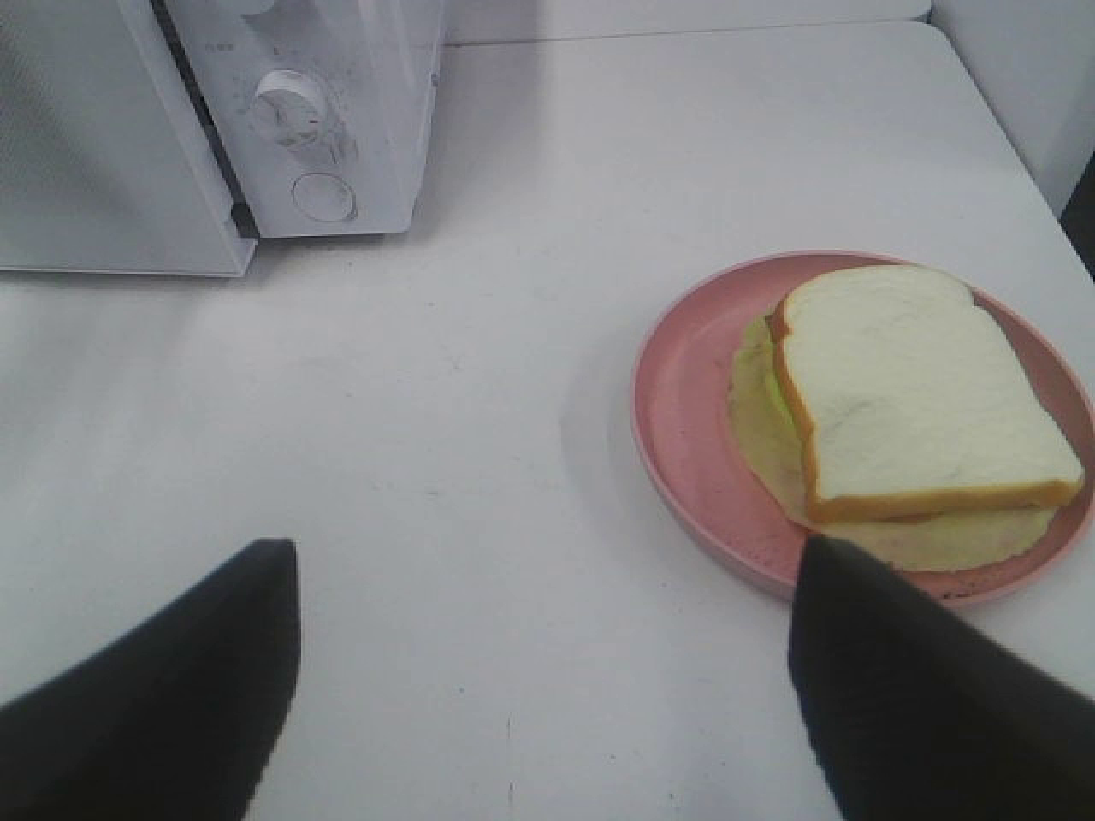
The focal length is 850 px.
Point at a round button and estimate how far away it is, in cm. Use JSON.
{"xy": [320, 195], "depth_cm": 49.7}
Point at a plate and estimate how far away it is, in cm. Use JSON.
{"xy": [697, 469], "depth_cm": 41.2}
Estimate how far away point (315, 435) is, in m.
0.447
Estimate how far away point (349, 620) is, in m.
0.380
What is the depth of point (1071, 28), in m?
0.514
